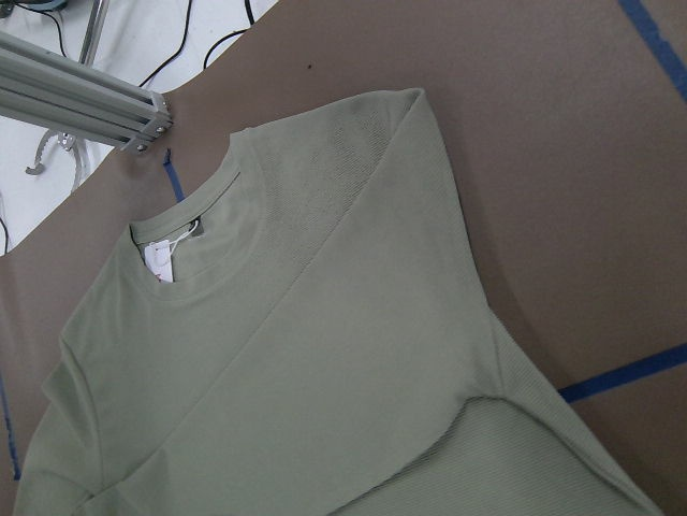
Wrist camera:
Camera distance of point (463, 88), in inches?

About 14.3 inches

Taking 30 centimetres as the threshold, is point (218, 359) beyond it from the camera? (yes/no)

Yes

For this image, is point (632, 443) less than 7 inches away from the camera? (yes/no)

No

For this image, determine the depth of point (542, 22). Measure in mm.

About 338 millimetres

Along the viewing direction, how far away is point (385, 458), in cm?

About 37.0 centimetres

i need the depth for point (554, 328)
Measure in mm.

About 323 millimetres

